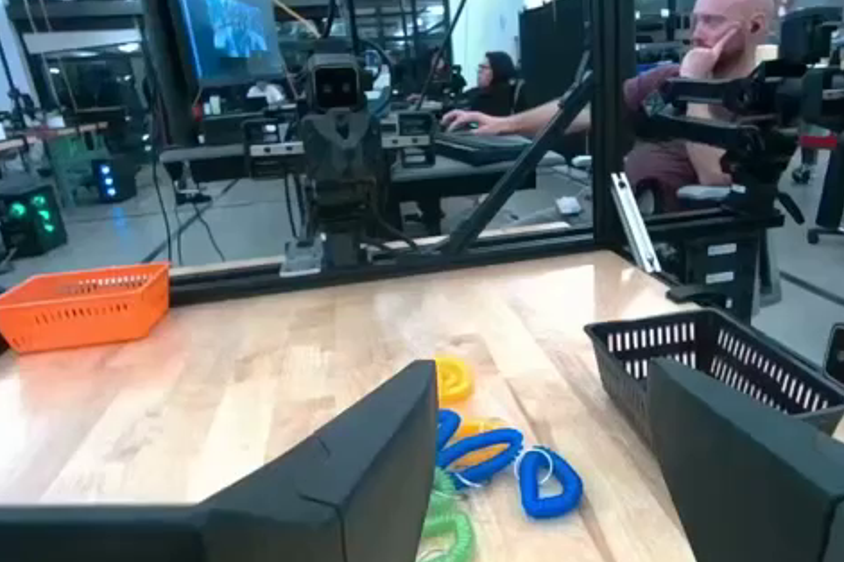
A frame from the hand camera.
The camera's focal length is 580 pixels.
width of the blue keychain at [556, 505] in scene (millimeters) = 36
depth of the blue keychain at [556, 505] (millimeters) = 331
